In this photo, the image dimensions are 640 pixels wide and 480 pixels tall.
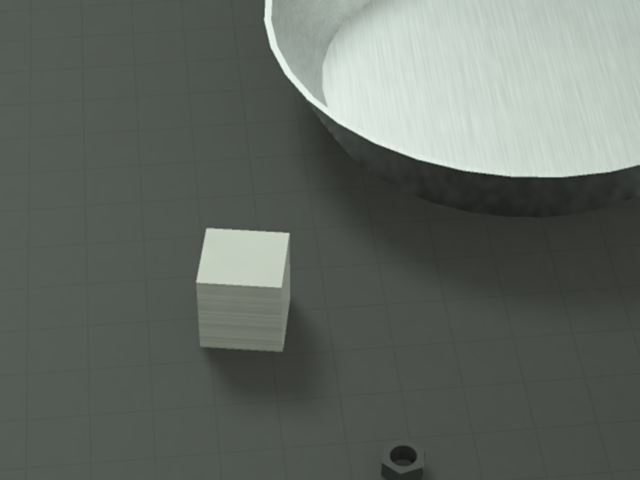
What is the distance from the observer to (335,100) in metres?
0.925

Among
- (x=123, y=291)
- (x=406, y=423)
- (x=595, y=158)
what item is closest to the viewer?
(x=406, y=423)

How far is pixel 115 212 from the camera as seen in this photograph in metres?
0.873

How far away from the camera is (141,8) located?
3.234ft

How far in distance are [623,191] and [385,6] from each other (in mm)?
185

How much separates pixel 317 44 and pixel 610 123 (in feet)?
0.484

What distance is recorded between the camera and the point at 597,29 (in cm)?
96.6

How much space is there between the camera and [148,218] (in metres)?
0.870

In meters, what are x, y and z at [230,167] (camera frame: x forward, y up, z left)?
(0.895, 0.034, 0.041)

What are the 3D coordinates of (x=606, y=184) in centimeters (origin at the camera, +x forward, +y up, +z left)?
(84.1, 2.4, -12.4)

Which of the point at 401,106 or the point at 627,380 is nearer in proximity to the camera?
the point at 627,380

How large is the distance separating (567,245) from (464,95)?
10.8 centimetres

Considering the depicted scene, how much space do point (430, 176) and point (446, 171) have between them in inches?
0.55

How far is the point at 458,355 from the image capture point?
0.808 metres

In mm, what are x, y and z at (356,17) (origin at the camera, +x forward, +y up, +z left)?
(973, 112, -18)

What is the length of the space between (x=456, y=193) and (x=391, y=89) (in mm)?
95

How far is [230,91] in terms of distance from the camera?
0.936 m

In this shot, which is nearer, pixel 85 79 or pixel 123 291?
pixel 123 291

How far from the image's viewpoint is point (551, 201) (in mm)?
851

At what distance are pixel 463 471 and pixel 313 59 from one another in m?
0.256

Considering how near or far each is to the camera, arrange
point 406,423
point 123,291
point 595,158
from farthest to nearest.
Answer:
point 595,158, point 123,291, point 406,423

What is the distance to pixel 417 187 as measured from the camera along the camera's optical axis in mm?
868
